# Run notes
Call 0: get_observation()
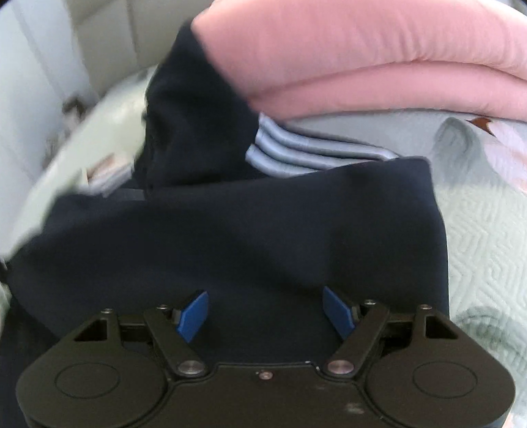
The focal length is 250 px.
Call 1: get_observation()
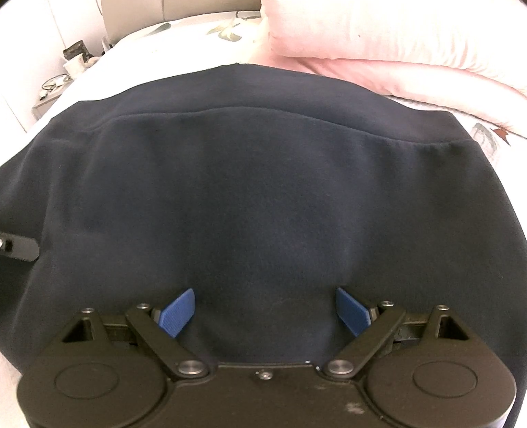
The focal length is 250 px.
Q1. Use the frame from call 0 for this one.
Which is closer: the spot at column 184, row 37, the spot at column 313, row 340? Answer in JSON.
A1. {"answer": "spot at column 313, row 340"}

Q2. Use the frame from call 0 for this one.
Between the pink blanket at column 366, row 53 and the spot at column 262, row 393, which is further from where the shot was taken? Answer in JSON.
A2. {"answer": "pink blanket at column 366, row 53"}

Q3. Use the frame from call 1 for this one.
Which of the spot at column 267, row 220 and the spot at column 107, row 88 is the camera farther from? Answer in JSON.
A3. {"answer": "spot at column 107, row 88"}

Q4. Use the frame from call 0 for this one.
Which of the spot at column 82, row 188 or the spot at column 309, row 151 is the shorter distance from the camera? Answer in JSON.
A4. {"answer": "spot at column 309, row 151"}

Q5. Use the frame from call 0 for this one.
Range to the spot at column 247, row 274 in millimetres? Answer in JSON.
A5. {"answer_mm": 133}

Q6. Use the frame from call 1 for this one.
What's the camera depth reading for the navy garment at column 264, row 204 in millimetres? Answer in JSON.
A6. {"answer_mm": 148}

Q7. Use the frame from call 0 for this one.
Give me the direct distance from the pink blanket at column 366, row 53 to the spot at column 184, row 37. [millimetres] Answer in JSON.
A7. {"answer_mm": 183}

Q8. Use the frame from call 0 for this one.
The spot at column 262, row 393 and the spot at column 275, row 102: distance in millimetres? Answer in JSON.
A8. {"answer_mm": 264}

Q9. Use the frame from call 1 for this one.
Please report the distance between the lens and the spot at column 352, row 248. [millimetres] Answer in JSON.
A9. {"answer_mm": 143}

